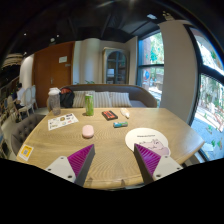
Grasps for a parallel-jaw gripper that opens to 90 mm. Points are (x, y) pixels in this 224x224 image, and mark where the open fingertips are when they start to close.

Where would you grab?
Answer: [[80, 133], [95, 131]]

